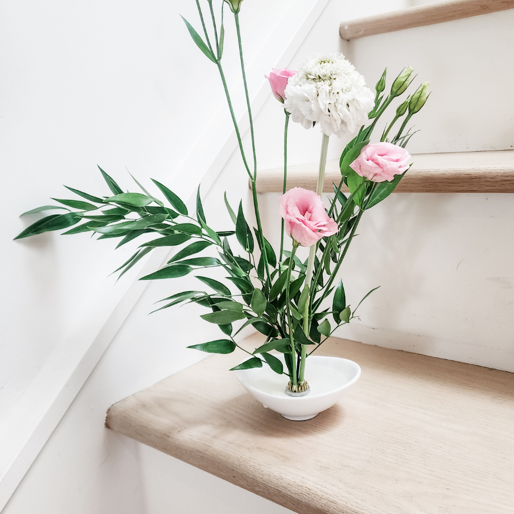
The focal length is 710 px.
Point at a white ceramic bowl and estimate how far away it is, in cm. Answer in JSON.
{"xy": [317, 377], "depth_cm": 82.6}
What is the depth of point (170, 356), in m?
0.926
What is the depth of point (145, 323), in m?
0.890
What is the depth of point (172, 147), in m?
0.939
